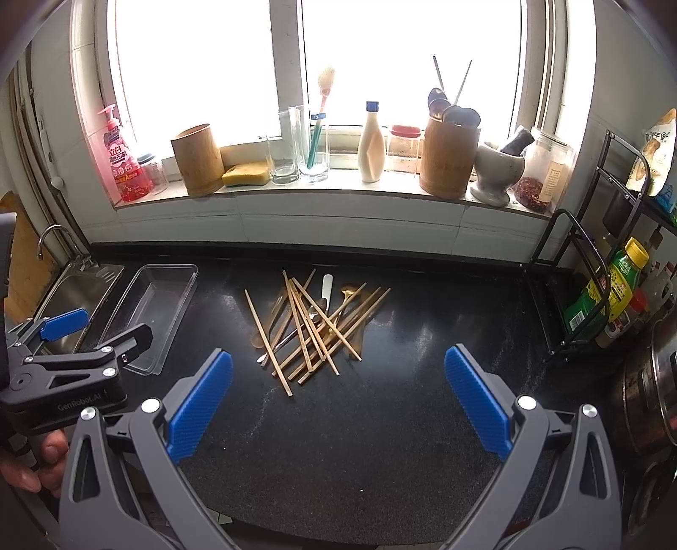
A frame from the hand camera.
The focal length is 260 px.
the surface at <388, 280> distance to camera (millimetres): 513
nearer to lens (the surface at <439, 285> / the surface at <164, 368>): surface at <164, 368>
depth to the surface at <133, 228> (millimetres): 559
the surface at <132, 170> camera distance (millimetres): 449
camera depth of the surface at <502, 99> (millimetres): 374
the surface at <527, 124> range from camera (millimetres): 379
